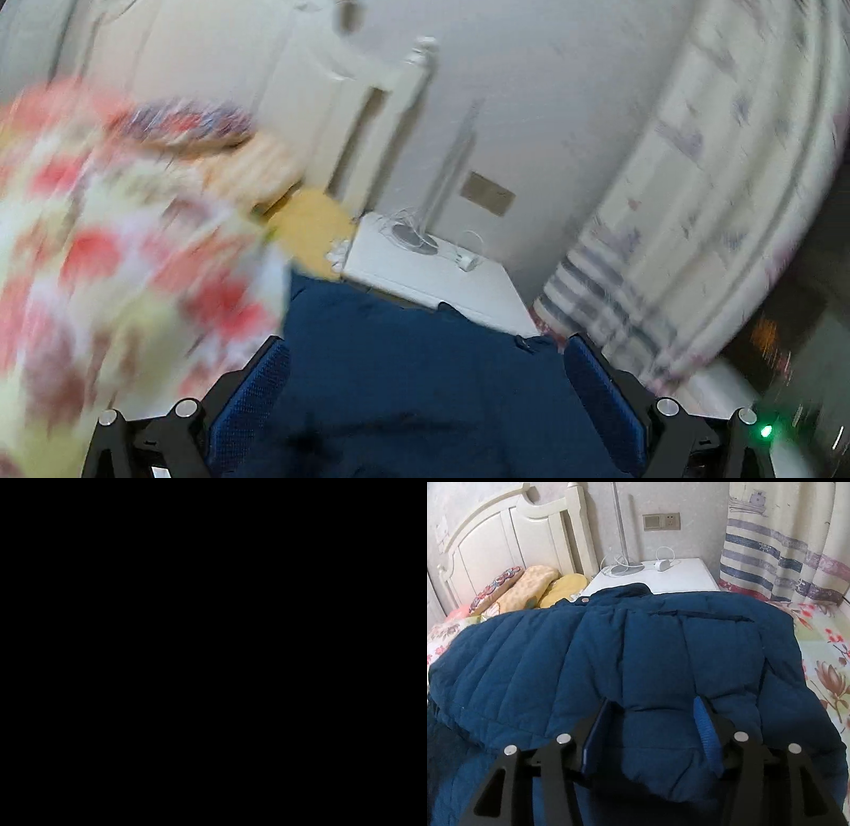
1. farther from camera: pixel x=701, y=677 or pixel x=675, y=570?
(a) pixel x=701, y=677
(b) pixel x=675, y=570
b
2. Tell me how far into the scene the blue jacket located at x=653, y=649 sits, measured from the camera.
(a) 0.14 metres
(b) 0.20 metres
a
3. need distance the blue jacket located at x=653, y=649 to pixel x=675, y=570
(a) 0.15 metres
(b) 0.71 metres
(c) 0.33 metres
(d) 0.07 metres
b
4. For this image, determine the depth of pixel x=509, y=543.
(a) 0.40 metres
(b) 0.80 metres
(c) 1.60 metres
(d) 3.20 metres
b
5. Which sits in front relative to the camera, pixel x=540, y=690 or pixel x=665, y=793?
(a) pixel x=665, y=793
(b) pixel x=540, y=690
a
6. What's the depth to pixel x=665, y=616?
(a) 0.16 metres
(b) 0.09 metres
a
7. Tell me if pixel x=725, y=736 is beyond 0.033 metres from the camera.
(a) No
(b) Yes
b
